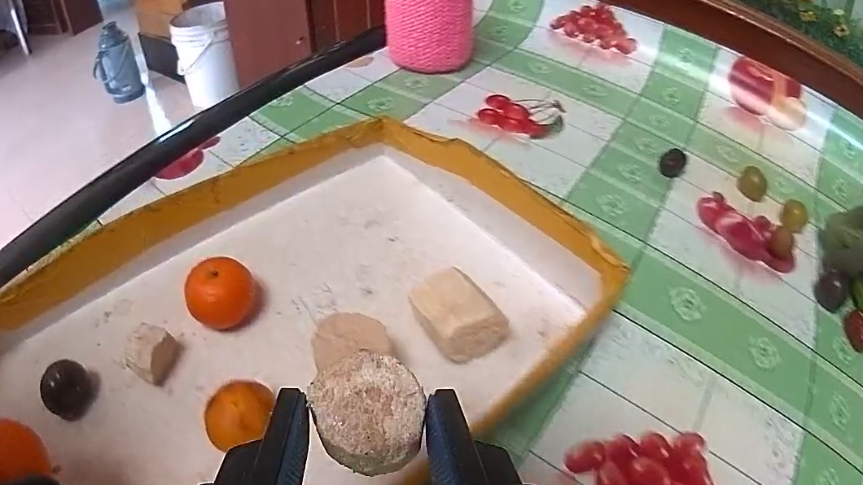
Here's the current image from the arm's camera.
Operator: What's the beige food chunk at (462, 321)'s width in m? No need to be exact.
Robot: 0.03 m.
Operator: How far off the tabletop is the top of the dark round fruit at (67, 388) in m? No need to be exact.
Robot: 0.02 m.
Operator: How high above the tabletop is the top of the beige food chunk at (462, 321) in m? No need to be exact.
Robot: 0.03 m.
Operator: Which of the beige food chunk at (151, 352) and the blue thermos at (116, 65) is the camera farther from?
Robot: The blue thermos.
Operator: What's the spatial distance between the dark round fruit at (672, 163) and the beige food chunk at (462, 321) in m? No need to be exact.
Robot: 0.23 m.
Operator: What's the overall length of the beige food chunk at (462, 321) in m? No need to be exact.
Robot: 0.04 m.
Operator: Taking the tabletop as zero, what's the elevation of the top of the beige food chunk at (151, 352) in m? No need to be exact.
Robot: 0.02 m.
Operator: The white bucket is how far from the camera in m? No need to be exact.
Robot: 1.63 m.
